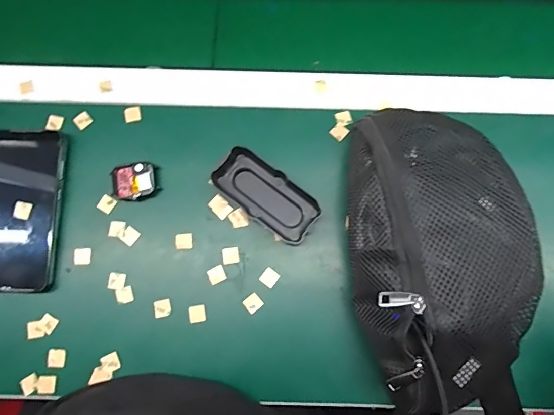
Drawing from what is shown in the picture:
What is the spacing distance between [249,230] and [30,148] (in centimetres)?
24.4

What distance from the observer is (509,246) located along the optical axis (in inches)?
11.85

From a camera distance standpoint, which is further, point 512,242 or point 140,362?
point 140,362

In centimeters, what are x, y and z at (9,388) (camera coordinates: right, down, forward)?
(-25.5, 17.3, 39.7)

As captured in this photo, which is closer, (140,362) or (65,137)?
(140,362)

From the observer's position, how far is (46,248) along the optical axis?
0.415 m

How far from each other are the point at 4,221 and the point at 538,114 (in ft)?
1.857

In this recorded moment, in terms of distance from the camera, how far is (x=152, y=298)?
0.402 meters

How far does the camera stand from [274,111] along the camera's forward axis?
43.1 centimetres

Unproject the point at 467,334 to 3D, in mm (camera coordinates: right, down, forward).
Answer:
(144, 97, 293)

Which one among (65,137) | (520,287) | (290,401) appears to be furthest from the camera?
(65,137)

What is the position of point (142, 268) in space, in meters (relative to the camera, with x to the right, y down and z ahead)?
(-0.134, 0.062, 0.409)

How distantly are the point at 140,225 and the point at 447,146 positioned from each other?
30.8cm

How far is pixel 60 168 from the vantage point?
0.424 metres

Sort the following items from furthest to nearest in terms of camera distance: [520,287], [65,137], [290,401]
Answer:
[65,137] > [290,401] > [520,287]

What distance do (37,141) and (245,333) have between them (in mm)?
294

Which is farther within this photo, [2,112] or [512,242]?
[2,112]

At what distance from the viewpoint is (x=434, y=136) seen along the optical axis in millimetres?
345

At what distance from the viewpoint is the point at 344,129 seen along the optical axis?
42.3 centimetres

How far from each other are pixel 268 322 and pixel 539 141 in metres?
0.348

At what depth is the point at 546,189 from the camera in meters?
0.414

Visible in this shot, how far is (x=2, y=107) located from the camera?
44.8 cm

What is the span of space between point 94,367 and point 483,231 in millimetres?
375
